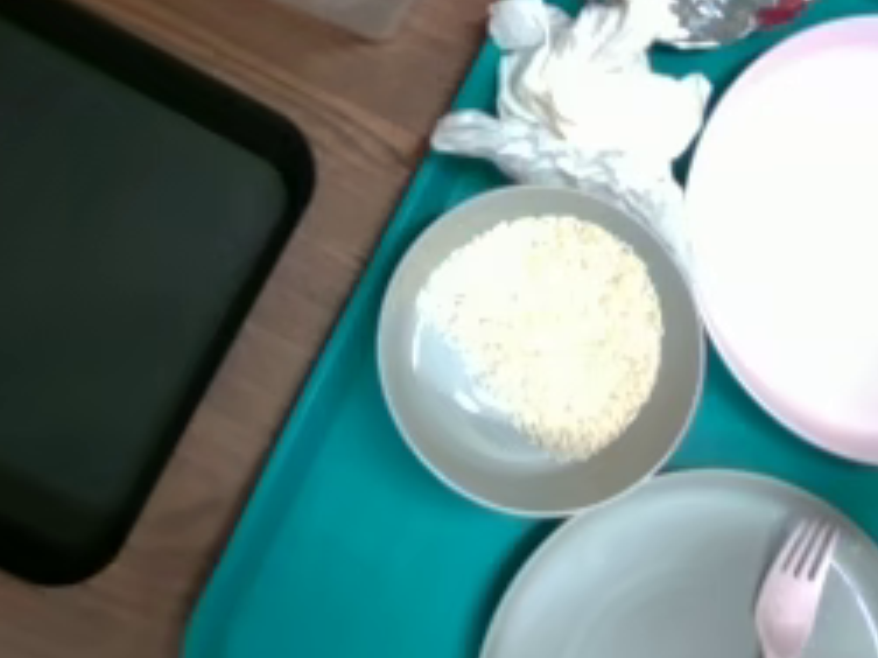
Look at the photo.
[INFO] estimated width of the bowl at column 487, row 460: 4.8 inches
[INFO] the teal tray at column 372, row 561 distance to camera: 17.3 inches
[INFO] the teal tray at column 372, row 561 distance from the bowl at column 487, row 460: 2.4 inches
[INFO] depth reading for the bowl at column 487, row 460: 17.1 inches
